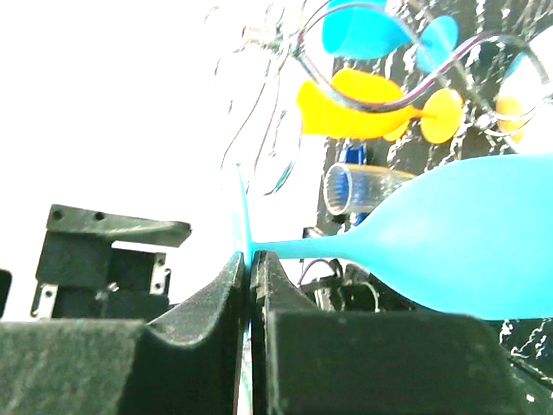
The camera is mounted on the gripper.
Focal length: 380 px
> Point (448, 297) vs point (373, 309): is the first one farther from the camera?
No
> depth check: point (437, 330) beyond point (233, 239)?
No
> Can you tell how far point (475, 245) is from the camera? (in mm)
154
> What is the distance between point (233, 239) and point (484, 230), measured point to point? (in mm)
109
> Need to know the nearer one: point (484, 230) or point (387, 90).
point (484, 230)
